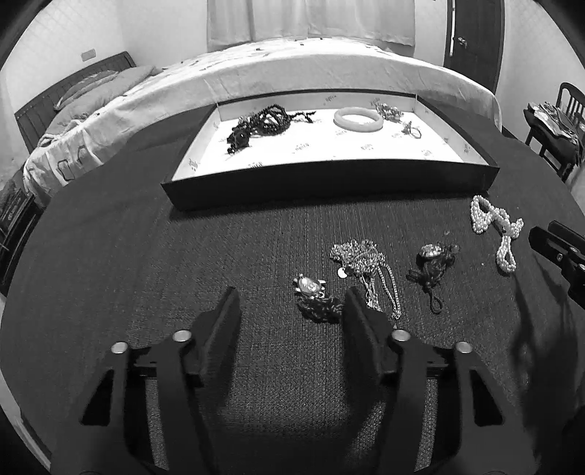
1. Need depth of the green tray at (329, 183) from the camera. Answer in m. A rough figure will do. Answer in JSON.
{"estimate_m": 0.17}
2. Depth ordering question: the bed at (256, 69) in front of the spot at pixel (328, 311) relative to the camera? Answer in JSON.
{"estimate": false}
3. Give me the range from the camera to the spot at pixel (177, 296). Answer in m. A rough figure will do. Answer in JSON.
{"estimate_m": 0.14}
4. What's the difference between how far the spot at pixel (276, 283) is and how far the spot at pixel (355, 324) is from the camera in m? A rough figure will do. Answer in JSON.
{"estimate_m": 0.05}
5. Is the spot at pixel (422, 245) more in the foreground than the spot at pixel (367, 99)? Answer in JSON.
{"estimate": true}
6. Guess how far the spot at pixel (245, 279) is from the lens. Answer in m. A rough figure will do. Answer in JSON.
{"estimate_m": 0.14}
